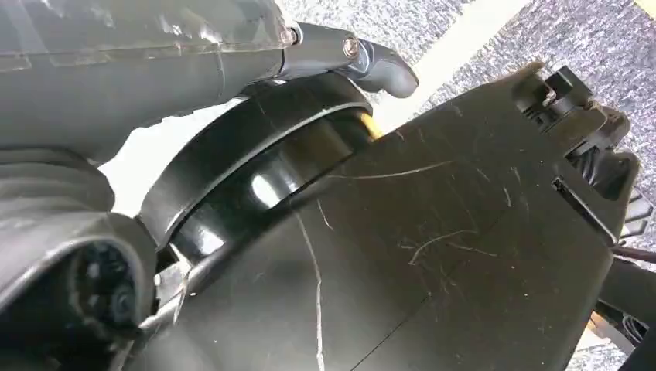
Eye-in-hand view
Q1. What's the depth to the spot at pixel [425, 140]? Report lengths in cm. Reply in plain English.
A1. It's 10.1 cm away.

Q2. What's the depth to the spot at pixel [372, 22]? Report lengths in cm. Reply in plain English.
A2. It's 39.6 cm away.

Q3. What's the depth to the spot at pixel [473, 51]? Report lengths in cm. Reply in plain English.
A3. It's 35.7 cm away.

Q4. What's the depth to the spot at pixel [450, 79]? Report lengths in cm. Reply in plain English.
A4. It's 37.4 cm away.

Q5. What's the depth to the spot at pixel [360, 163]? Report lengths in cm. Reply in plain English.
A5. It's 9.2 cm away.

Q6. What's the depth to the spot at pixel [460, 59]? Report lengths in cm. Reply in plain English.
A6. It's 36.4 cm away.

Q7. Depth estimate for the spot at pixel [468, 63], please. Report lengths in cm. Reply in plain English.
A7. The spot at pixel [468, 63] sits about 36.1 cm away.

